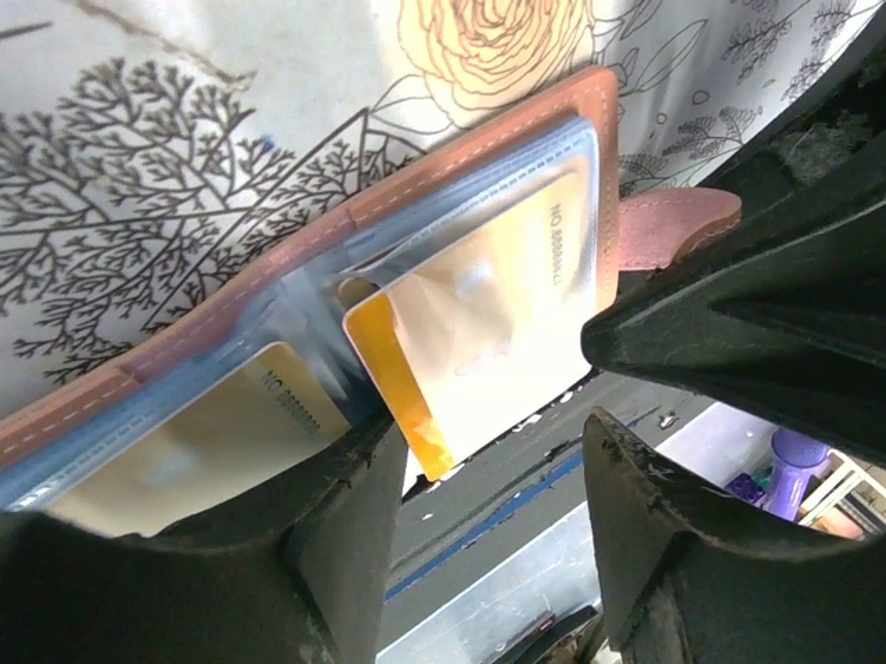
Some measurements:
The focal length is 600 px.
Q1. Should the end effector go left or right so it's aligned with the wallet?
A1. left

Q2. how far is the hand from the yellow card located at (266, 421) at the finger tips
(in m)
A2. 0.057

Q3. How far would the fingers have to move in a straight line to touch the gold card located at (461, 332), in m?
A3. 0.030

